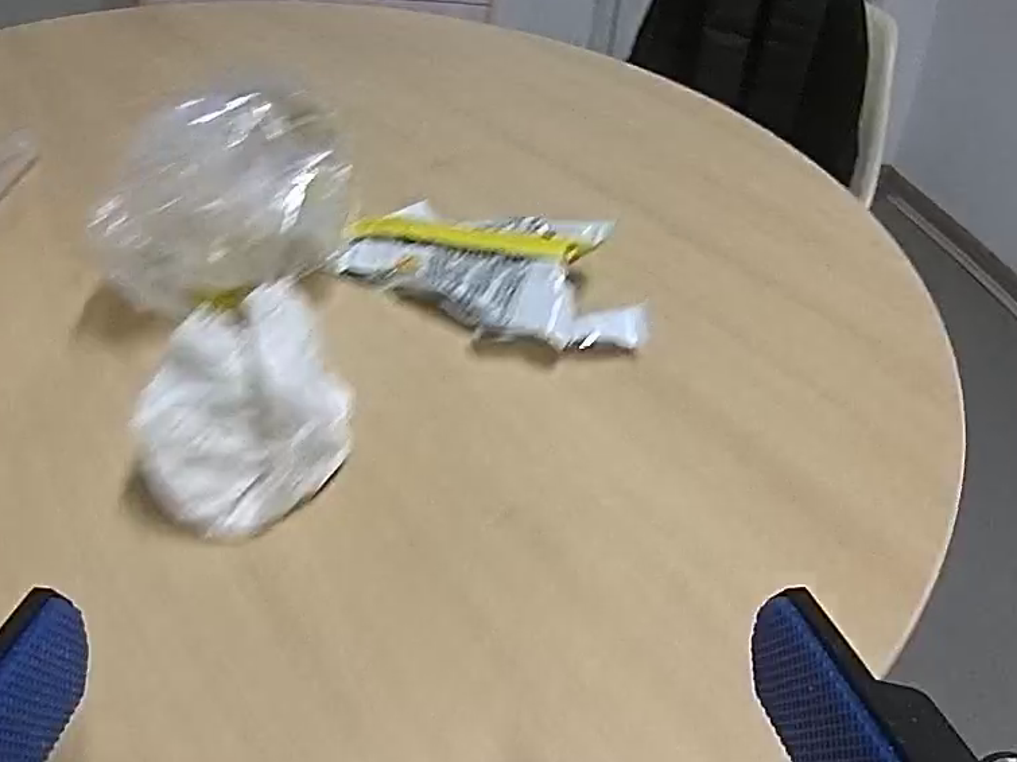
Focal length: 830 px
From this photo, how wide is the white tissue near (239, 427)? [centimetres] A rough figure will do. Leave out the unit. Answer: 6
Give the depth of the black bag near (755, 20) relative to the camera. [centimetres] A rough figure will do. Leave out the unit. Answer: 95
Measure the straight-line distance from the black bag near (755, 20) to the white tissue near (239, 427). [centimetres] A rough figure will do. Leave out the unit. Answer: 99
